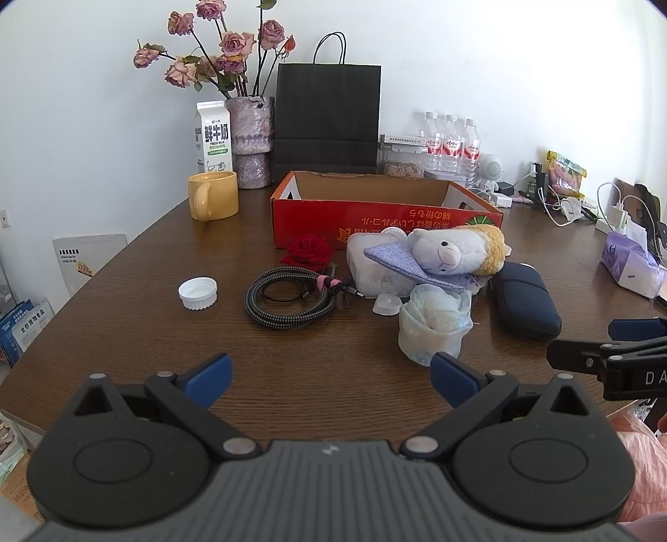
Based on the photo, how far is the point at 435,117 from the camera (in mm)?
747

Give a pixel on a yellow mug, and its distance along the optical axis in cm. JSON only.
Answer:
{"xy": [213, 195], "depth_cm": 50.9}

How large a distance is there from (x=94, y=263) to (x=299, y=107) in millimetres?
947

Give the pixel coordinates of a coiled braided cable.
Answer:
(292,298)

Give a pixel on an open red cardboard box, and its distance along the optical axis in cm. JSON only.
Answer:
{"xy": [375, 217], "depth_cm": 39.6}

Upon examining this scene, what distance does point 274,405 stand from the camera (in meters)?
0.200

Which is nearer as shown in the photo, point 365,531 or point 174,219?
point 365,531

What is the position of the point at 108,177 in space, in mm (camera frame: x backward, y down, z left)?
(-801, -337, 743)

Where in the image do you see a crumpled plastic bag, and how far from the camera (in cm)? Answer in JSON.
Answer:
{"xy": [434, 327], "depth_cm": 21.0}

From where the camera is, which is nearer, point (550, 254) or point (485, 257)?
point (485, 257)

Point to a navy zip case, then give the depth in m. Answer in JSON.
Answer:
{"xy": [525, 298], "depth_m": 0.277}

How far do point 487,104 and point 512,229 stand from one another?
474 mm

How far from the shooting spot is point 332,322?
28.6 centimetres

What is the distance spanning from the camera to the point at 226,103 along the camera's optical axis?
645mm

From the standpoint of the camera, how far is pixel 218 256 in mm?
401

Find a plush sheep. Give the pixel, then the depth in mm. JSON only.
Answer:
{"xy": [455, 250], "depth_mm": 294}

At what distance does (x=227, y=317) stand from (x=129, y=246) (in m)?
0.288

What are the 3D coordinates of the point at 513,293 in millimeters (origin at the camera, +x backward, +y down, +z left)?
(-285, 16, -190)

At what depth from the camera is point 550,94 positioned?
710 mm

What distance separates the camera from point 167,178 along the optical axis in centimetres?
82.5

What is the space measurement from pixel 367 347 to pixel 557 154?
40.19 inches

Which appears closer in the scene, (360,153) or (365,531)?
(365,531)

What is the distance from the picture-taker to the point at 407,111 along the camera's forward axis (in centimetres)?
76.9
